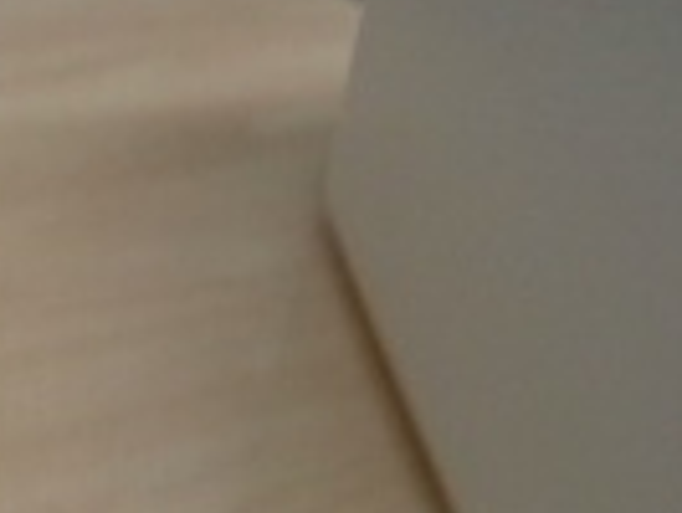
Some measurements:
distance from camera to the spot at pixel x=407, y=156 (m) = 0.297
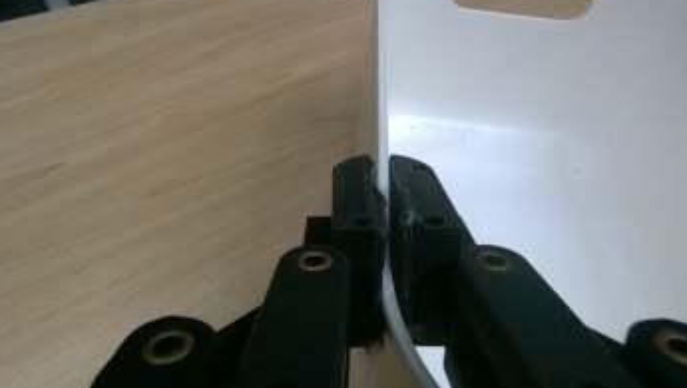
distance from camera to the spot at pixel x=486, y=267 (m) = 0.071
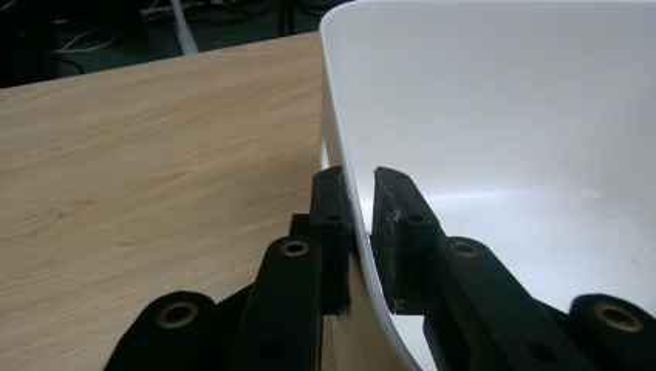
distance from camera to the spot at pixel x=483, y=155 (m) = 0.249
